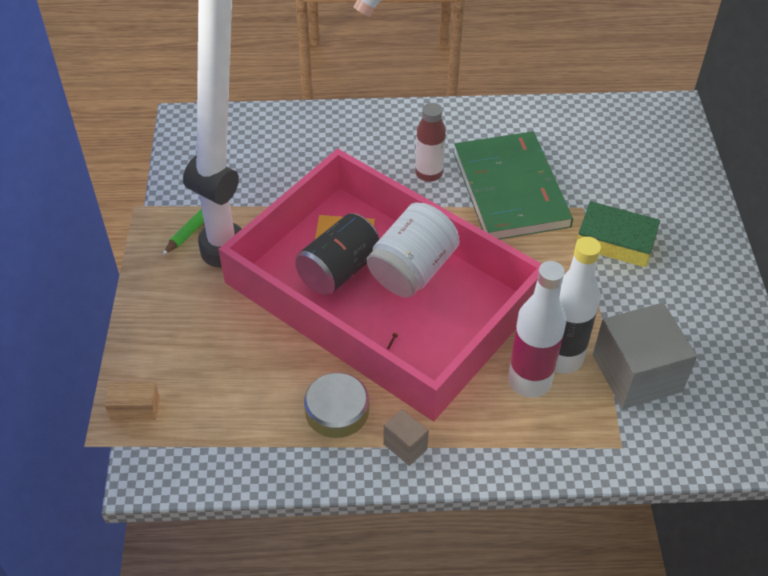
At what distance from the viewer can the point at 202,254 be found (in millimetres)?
1544

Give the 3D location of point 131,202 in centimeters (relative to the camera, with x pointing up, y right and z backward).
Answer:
(21.8, -64.7, -269.6)

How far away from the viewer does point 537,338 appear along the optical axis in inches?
51.56

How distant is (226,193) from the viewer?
4.746 ft

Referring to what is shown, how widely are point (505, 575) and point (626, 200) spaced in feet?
2.740

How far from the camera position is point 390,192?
156.9 cm

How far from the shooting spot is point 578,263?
4.217 feet

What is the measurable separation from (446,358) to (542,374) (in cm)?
14.5

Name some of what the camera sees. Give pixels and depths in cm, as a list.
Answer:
- jar (413,250): 139.7 cm
- marker (185,232): 157.4 cm

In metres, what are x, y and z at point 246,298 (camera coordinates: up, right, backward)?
(-0.016, -0.198, -1.516)

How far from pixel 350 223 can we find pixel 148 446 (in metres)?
0.415

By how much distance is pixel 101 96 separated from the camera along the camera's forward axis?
295.2 cm

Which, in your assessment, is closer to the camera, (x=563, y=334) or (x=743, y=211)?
(x=563, y=334)

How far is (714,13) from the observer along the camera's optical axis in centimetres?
320.2

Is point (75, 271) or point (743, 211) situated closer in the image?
point (743, 211)

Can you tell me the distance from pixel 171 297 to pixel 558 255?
1.880ft

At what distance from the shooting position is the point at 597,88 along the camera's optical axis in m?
2.983
